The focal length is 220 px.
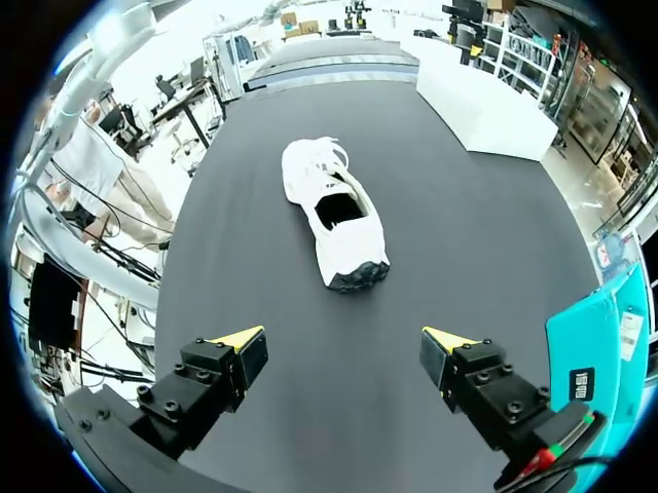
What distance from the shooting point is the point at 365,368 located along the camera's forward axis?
9.45 inches

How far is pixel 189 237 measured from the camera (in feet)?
1.129

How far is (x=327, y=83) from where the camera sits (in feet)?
2.037

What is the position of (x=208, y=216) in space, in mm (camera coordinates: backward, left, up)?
(-363, 271, 73)

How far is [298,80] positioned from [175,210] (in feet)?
4.902

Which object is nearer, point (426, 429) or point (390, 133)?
point (426, 429)

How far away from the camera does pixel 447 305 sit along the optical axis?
0.879ft

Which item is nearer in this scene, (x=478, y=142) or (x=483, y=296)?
(x=483, y=296)

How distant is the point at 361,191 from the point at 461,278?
19.1 centimetres

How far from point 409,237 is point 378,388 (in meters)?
0.219

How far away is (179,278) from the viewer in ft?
1.005

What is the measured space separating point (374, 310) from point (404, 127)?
435mm

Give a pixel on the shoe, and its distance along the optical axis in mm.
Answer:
(335, 211), 269 mm

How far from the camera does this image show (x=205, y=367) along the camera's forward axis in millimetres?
64

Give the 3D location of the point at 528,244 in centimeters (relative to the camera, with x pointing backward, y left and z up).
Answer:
(-29.7, -34.8, 1.5)

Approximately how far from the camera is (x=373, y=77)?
2.107 feet

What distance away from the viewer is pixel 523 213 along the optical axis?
329 millimetres

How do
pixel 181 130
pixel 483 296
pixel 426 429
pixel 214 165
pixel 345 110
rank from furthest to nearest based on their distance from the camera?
pixel 181 130 > pixel 345 110 > pixel 214 165 > pixel 483 296 > pixel 426 429
